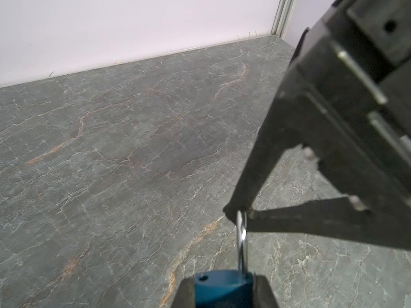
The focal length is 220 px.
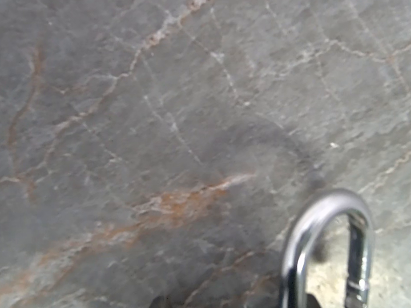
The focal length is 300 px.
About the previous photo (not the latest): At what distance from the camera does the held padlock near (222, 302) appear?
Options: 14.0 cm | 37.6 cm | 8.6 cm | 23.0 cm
8.6 cm
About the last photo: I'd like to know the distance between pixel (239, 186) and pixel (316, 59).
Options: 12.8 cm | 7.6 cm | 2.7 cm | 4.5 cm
4.5 cm
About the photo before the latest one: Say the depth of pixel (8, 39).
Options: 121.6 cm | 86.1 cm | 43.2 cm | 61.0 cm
43.2 cm
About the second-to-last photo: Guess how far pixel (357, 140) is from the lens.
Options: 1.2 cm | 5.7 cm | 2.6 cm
5.7 cm
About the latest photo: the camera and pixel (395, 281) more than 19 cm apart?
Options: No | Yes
No
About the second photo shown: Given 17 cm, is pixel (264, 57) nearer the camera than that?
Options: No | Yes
Yes
